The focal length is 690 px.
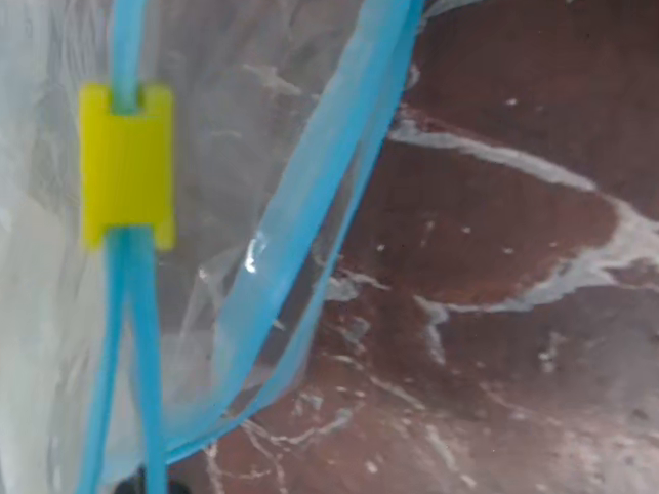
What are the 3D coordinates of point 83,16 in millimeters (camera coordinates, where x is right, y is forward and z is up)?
(-84, 220, 74)

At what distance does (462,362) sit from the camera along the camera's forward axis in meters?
0.19

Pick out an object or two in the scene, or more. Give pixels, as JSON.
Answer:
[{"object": "yellow slider", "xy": [128, 167]}]

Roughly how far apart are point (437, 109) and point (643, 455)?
8.0 centimetres

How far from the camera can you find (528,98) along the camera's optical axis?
16.3cm

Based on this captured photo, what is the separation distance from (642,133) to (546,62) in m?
0.02

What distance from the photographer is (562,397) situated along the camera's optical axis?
182 mm

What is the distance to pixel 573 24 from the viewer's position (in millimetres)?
154

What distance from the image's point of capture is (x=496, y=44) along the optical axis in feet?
0.53

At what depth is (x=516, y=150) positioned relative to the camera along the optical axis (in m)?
0.17

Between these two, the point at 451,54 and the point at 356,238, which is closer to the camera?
the point at 451,54

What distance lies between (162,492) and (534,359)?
0.11 metres

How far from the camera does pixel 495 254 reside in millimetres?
178

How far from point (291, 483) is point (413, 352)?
65mm

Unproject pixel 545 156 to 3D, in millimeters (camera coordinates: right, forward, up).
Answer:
(44, 165, 20)

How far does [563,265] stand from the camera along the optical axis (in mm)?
171
